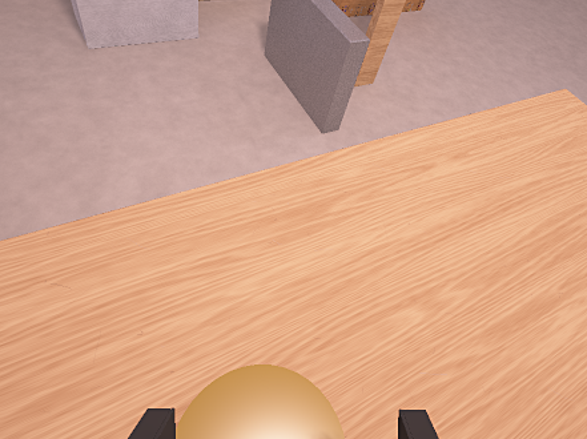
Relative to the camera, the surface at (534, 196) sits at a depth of 407 millimetres.
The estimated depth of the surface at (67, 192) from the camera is 1125 millimetres.
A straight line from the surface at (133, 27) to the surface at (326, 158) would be 1439 millimetres long.
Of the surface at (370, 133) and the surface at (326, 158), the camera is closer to the surface at (326, 158).
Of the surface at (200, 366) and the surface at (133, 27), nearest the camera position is the surface at (200, 366).
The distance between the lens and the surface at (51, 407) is 234 millimetres.
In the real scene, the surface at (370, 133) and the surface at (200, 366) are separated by 1355 millimetres, point to point.
